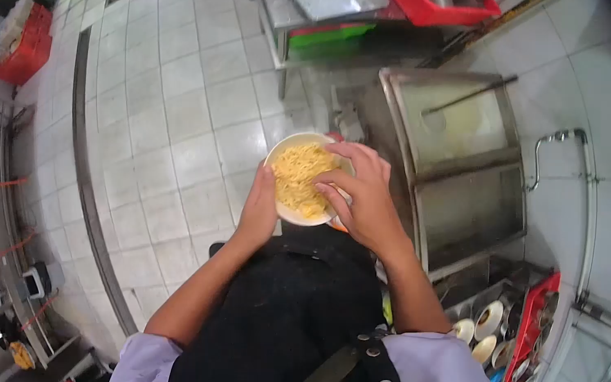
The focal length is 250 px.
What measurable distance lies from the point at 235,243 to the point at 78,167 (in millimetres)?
1917

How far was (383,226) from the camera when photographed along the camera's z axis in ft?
1.094

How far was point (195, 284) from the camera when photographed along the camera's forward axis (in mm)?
358

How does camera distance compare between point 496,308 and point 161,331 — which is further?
point 496,308

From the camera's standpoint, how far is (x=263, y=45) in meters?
1.418

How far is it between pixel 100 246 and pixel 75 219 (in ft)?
1.081

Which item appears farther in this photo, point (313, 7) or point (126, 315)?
point (126, 315)

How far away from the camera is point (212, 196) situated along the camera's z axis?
1.462 meters

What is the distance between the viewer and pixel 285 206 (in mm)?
427

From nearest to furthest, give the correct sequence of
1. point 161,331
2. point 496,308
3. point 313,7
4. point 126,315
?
point 161,331
point 313,7
point 496,308
point 126,315

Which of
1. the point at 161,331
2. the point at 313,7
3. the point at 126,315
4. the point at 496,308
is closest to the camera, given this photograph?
the point at 161,331

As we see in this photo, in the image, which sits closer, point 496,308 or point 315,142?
point 315,142

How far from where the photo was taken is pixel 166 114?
1.408m

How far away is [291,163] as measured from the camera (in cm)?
41.7

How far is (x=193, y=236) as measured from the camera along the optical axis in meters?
1.459

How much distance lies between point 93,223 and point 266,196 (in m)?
1.844

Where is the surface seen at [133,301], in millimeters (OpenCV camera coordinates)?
(-1283, 830, 1431)

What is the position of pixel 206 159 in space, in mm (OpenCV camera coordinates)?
(-601, -201, 1455)

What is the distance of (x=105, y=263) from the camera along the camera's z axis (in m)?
1.418

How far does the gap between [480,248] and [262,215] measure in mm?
1058

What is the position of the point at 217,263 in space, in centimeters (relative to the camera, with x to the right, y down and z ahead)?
(-13.7, 11.3, 36.6)

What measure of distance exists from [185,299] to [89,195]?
5.831 ft

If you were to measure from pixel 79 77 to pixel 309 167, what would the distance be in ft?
7.326
